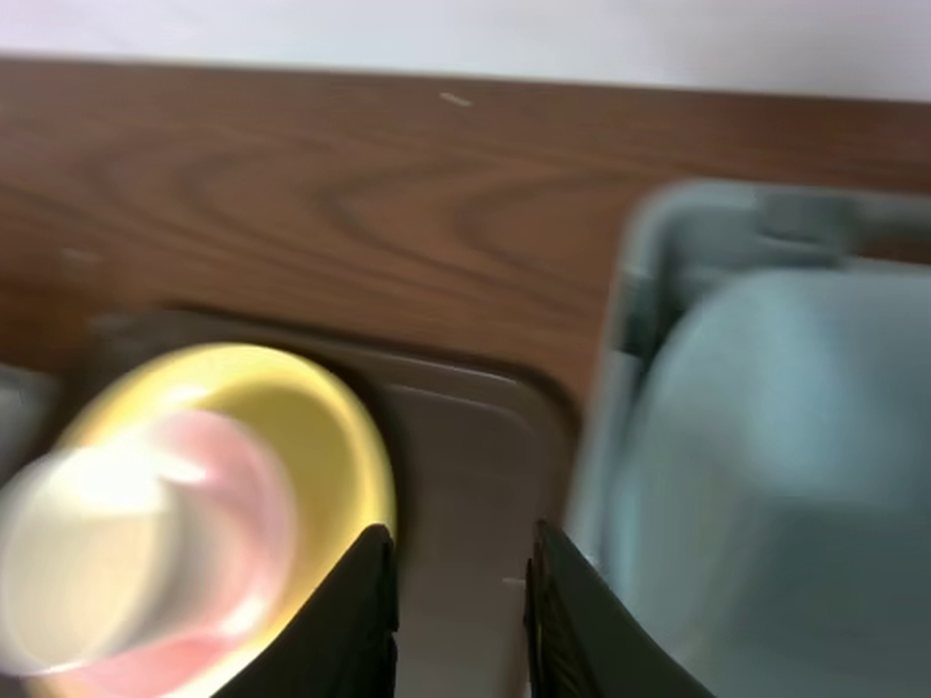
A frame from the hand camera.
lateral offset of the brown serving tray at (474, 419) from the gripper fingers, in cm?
right by 1.1 centimeters
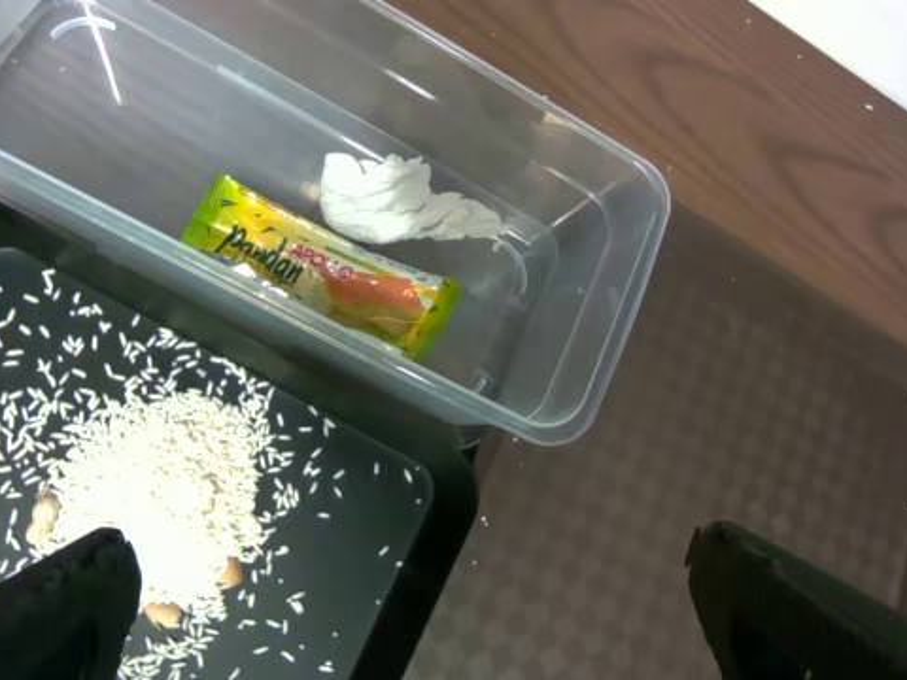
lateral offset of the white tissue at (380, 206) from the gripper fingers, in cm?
left by 1.4 centimeters
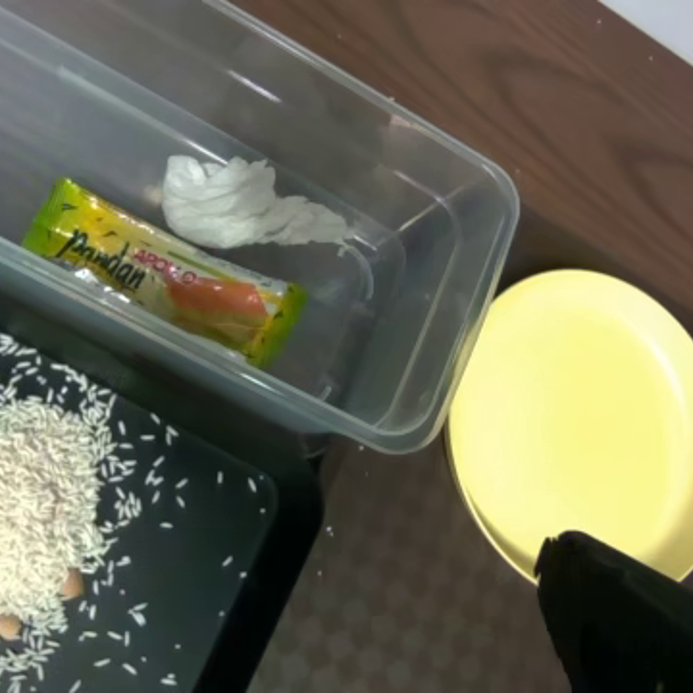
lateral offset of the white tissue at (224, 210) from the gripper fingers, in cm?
left by 1.4 centimeters
